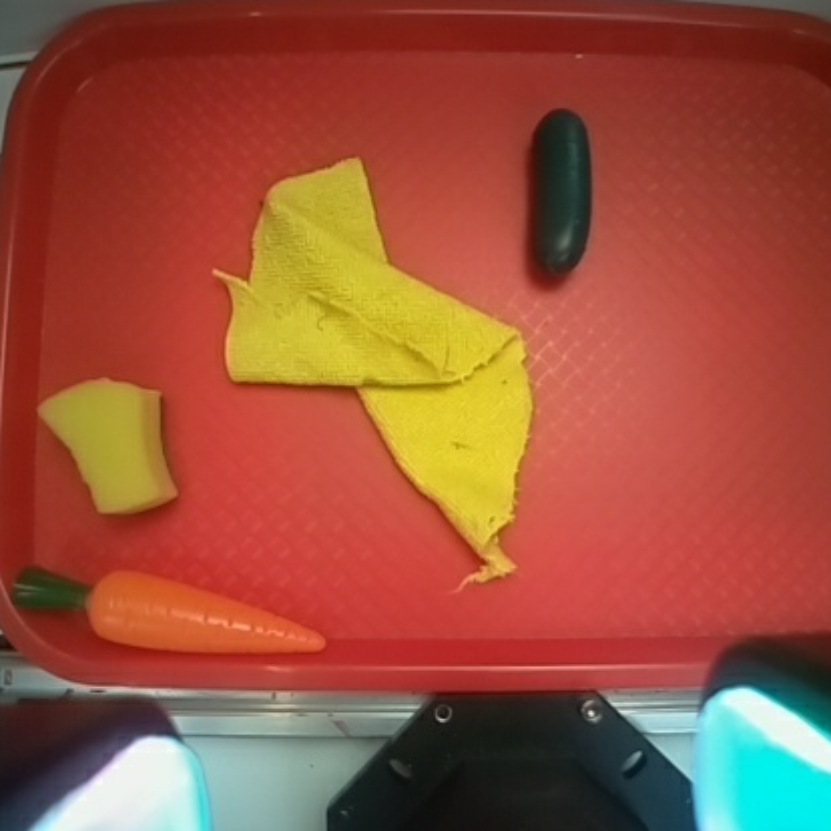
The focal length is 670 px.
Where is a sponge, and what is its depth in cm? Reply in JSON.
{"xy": [109, 444], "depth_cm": 28.7}
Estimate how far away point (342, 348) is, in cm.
30.6
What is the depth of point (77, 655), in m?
0.28
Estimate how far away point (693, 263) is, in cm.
31.8
